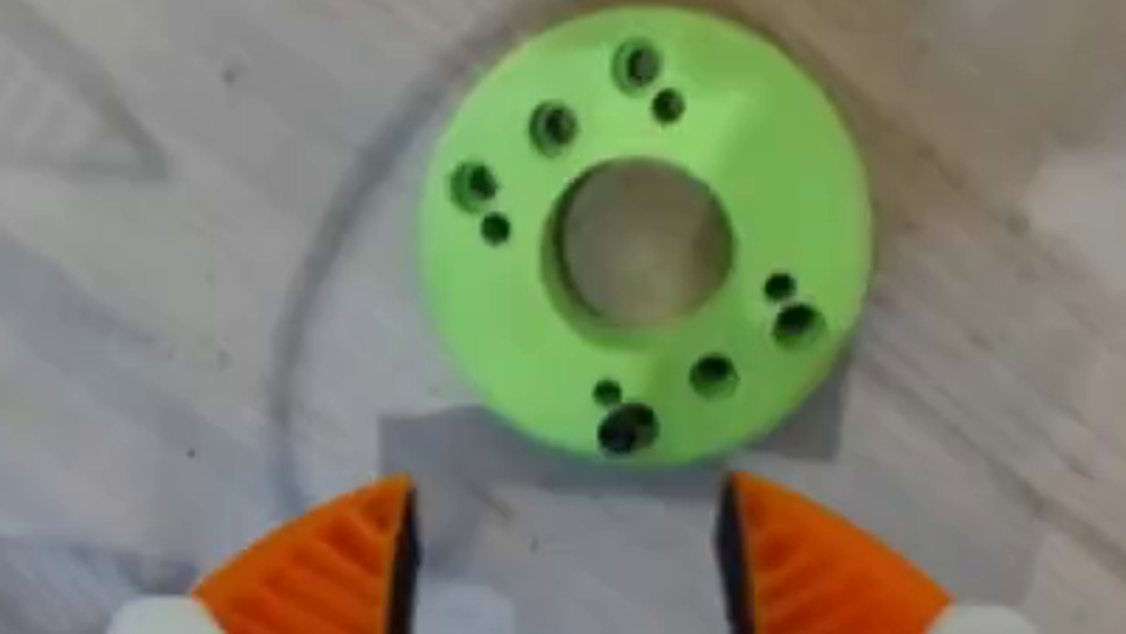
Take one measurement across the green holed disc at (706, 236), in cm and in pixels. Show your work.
Real size ≈ 8.8 cm
Opposite edges: (420, 236), (871, 236)
Apparent size = 871 - 420 = 451 px
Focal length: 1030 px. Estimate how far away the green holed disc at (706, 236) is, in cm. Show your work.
Distance = focal length × real size / apparent size = 1030 × 8.8 / 451 = 20.1 cm
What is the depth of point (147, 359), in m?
0.25
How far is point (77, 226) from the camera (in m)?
0.24
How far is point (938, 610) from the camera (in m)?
0.17
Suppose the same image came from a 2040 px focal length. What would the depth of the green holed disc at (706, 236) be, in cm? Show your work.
Distance = focal length × real size / apparent size = 2040 × 8.8 / 451 = 39.8 cm
